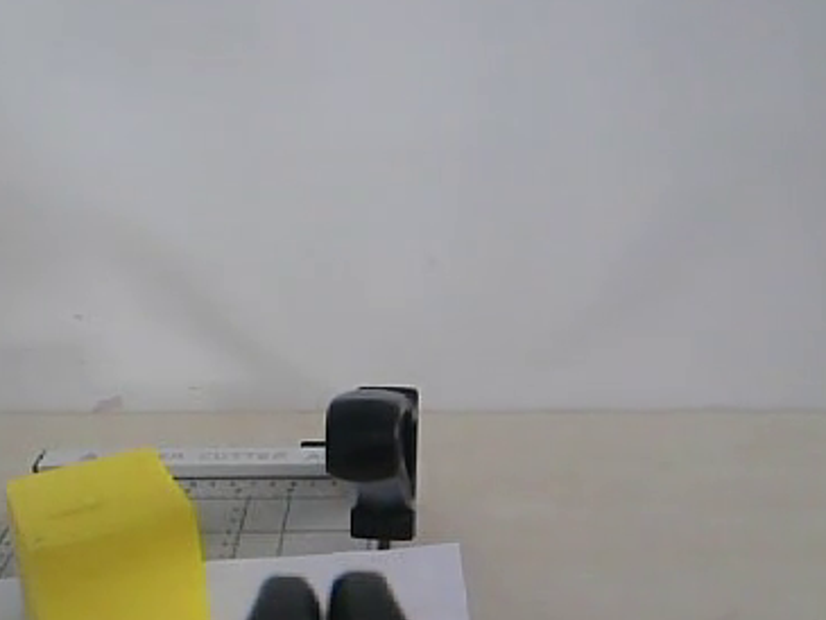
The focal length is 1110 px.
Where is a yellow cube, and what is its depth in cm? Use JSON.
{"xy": [109, 544], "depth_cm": 39.9}
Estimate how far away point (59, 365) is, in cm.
71.4
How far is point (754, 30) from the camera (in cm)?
59.0
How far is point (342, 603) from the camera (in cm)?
10.8
